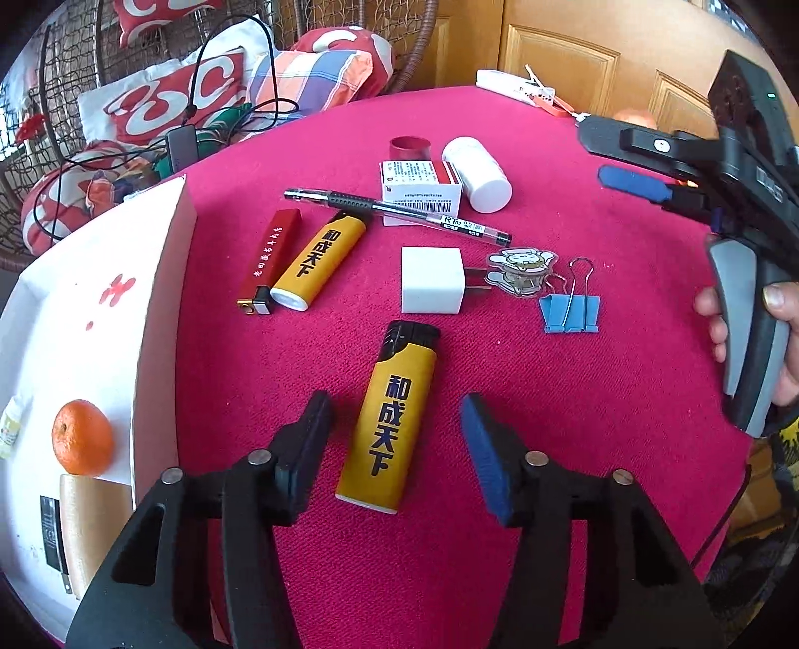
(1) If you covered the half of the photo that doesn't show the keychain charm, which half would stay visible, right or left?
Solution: Right.
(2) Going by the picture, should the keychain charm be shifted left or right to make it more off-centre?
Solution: Right.
